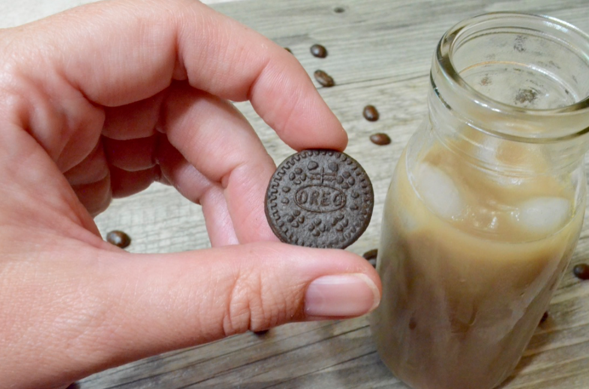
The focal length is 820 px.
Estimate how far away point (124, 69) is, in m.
0.225
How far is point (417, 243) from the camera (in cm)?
20.8
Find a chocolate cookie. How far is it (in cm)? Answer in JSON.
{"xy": [319, 199], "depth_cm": 19.9}
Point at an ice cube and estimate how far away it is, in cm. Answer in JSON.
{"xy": [439, 192], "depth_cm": 20.0}
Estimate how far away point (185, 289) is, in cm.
18.2
